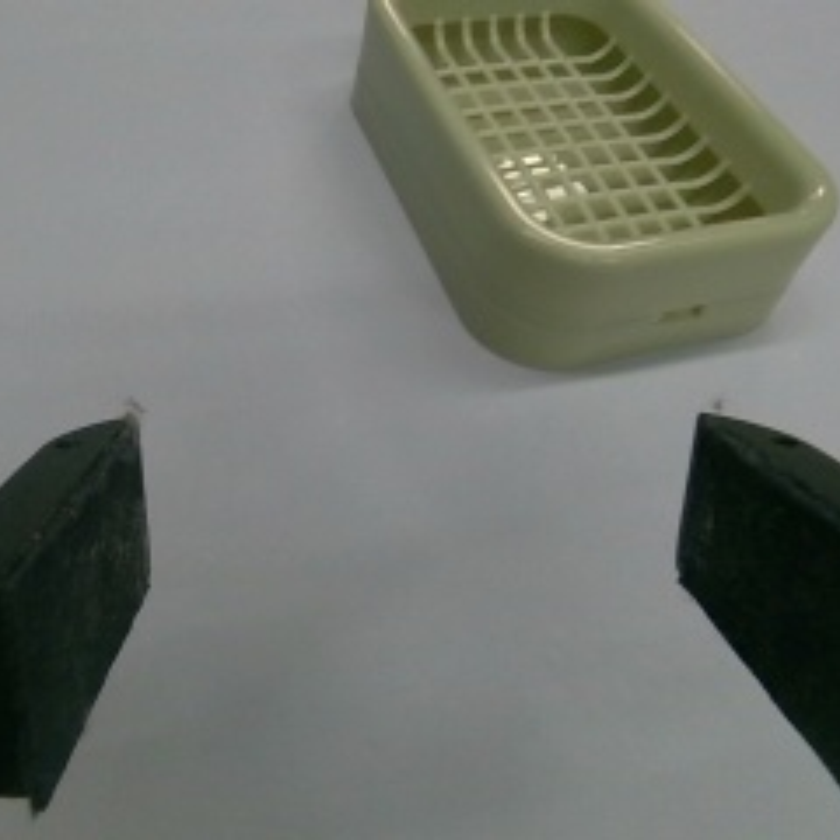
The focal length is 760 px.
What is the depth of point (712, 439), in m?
0.093
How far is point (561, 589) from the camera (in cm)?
14.6
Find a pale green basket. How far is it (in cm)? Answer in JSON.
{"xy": [589, 166], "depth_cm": 19.4}
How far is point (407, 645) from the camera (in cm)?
13.7
